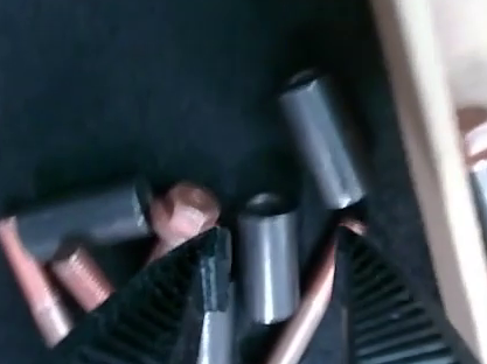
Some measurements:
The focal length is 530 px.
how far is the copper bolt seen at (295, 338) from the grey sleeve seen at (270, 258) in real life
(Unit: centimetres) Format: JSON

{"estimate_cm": 3.4}

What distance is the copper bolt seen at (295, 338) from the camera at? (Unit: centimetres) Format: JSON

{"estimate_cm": 16.7}

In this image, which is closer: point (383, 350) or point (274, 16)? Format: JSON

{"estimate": "point (383, 350)"}

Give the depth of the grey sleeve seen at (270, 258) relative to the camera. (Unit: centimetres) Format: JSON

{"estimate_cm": 15.0}

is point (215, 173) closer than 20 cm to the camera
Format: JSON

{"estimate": true}

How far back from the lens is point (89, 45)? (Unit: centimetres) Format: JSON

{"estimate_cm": 13.9}

